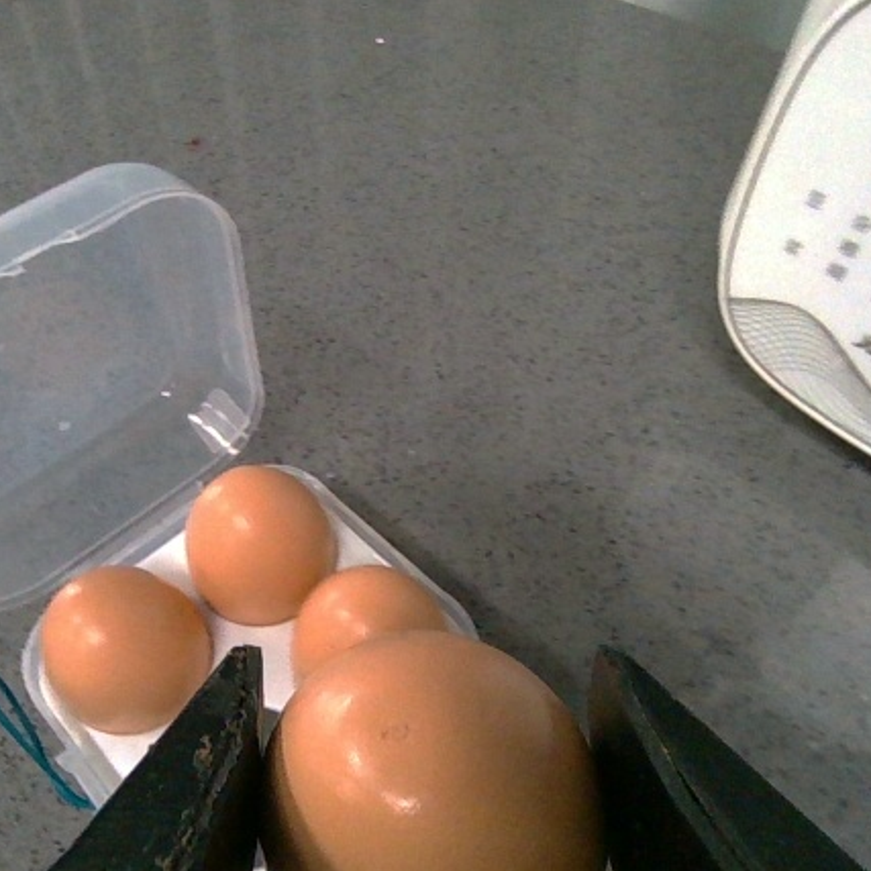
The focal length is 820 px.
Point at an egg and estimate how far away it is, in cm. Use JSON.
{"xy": [431, 810], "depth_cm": 7.9}
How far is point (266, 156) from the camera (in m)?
0.434
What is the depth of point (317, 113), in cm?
45.7
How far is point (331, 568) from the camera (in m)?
0.233
